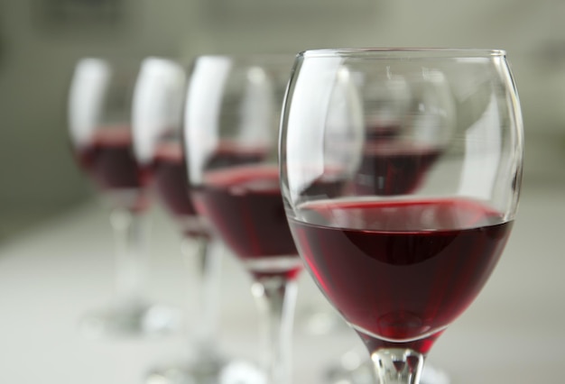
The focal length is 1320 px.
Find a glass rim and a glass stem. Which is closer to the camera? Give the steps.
Glass rim: pixel (402, 53), depth ≈ 49.0 cm
Glass stem: pixel (206, 289), depth ≈ 74.6 cm
Comparison: 49.0 < 74.6
Closer to the camera: glass rim
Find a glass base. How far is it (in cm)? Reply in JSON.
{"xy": [131, 321], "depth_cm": 77.2}
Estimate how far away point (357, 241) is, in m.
0.495
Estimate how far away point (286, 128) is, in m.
0.508
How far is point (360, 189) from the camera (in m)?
0.504
